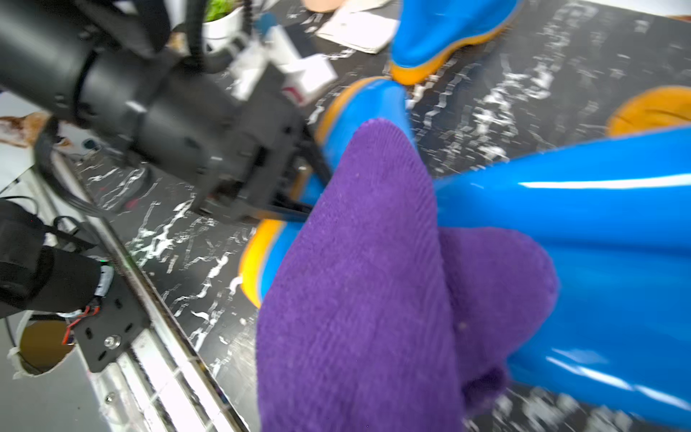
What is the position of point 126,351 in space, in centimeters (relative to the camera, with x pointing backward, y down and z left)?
(-27.1, 14.0, 23.6)

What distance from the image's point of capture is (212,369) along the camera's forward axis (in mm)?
250

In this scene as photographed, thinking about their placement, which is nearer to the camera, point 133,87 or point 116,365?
point 133,87

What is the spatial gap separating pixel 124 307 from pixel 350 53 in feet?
1.536

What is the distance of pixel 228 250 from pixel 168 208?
123 mm

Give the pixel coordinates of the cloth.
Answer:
(373, 279)

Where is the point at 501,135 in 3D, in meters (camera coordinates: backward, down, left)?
(-0.305, -0.097, -0.208)

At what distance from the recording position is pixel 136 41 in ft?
0.344

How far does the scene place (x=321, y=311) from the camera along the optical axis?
0.216 feet

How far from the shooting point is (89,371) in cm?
26.5

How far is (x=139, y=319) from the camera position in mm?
274

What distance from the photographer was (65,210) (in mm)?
362

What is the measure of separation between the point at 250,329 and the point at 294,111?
0.724ft

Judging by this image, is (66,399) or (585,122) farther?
(585,122)

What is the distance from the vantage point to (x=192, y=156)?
0.121m

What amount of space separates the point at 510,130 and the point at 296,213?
307mm

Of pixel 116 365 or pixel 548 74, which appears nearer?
pixel 116 365

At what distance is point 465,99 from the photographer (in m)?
0.335
